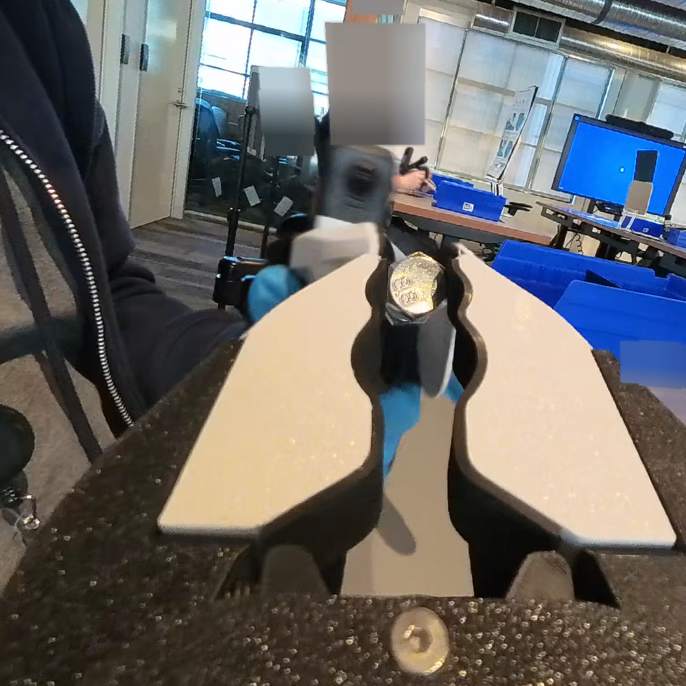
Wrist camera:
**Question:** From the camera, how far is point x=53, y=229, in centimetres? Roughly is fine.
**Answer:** About 28cm

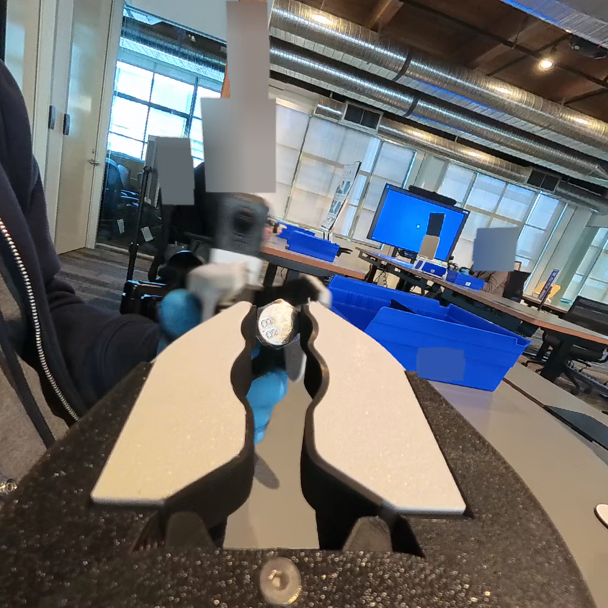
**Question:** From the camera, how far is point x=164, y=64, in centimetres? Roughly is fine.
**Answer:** About 502cm

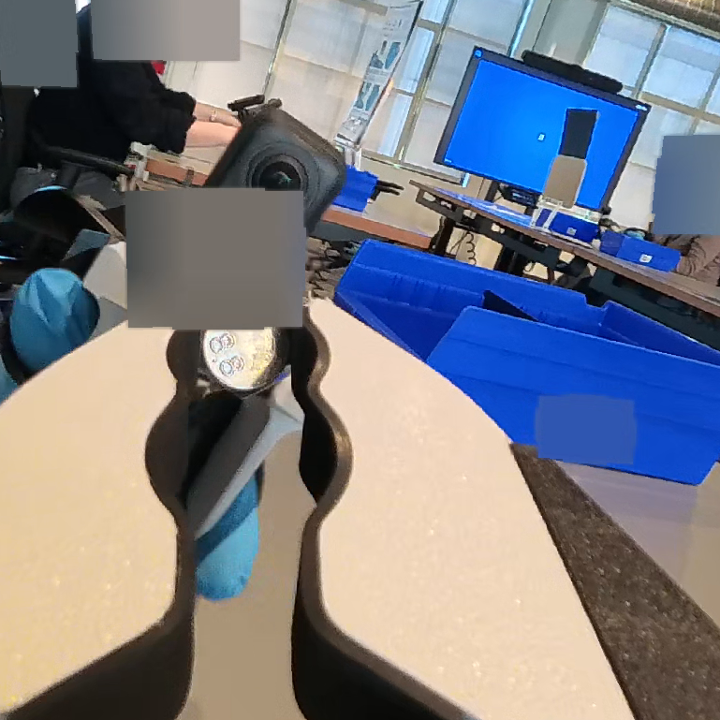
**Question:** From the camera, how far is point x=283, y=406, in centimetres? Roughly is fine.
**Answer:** About 17cm

